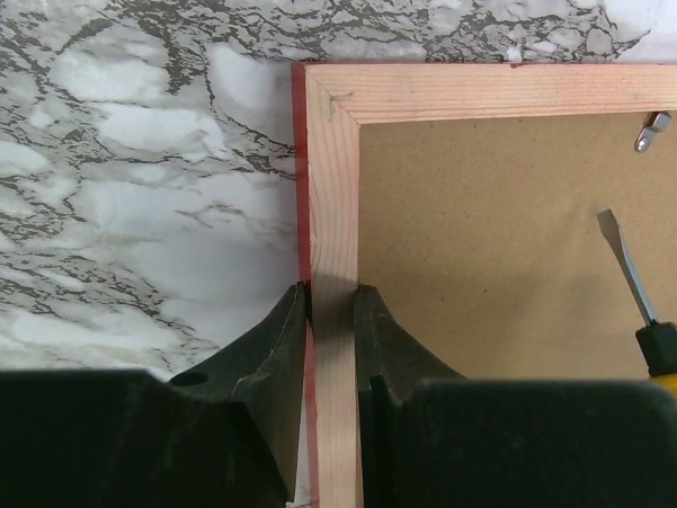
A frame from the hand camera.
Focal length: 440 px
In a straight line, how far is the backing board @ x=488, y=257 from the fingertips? 62 mm
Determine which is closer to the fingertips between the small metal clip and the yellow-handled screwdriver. the yellow-handled screwdriver
